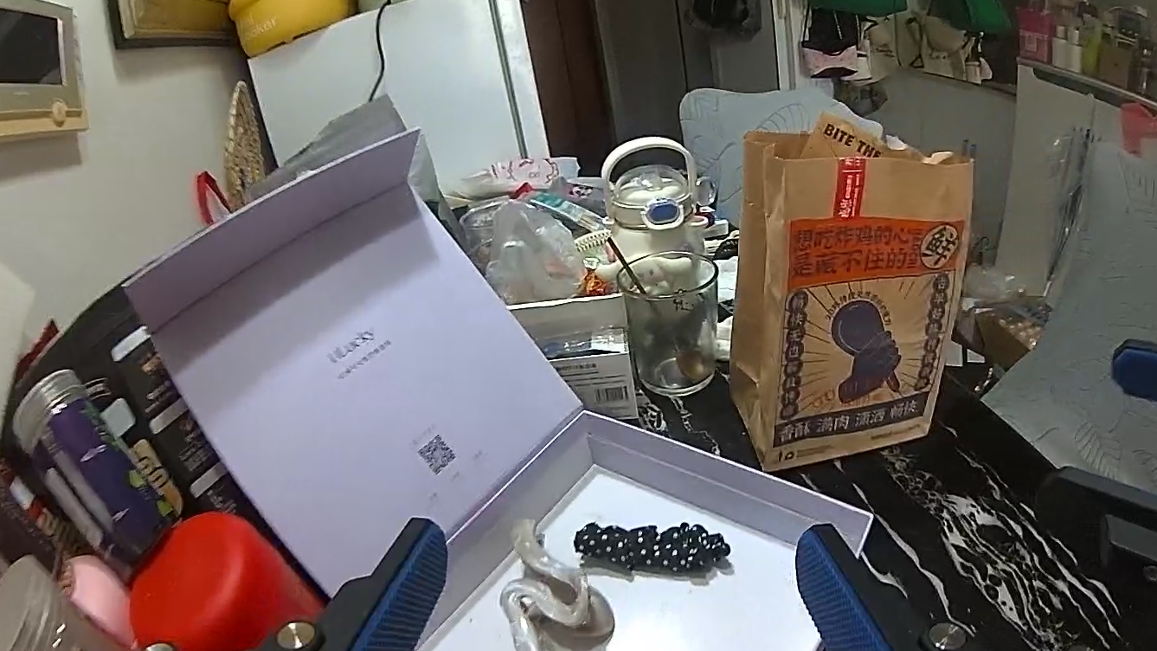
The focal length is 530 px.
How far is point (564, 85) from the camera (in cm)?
337.5
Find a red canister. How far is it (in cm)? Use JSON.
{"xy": [205, 584], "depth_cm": 18.2}
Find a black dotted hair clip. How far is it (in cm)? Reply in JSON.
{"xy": [652, 547], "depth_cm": 32.9}
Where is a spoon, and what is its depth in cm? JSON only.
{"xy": [690, 364], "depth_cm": 48.0}
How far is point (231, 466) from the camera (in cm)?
24.7
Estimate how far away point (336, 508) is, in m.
0.277
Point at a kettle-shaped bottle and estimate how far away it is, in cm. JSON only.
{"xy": [652, 214], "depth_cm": 47.8}
